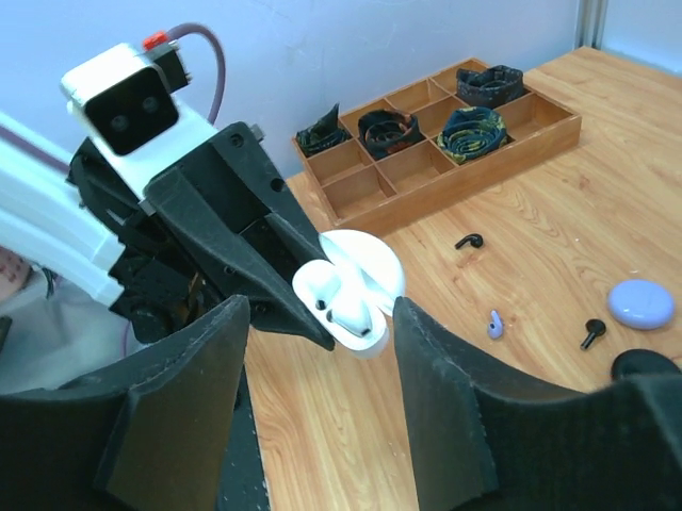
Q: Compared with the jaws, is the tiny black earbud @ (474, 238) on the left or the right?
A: Right
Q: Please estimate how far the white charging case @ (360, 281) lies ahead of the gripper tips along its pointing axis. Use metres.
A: 0.02 metres
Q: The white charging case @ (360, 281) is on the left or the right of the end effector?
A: Right
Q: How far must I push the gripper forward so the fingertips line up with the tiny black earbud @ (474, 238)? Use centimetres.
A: 25 centimetres
